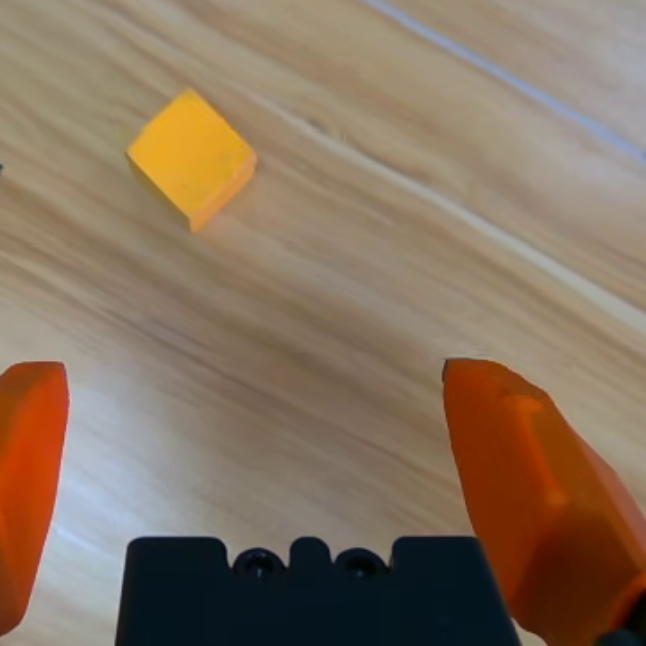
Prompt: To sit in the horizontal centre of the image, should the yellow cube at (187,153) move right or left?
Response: right

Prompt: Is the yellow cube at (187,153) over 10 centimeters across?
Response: nope

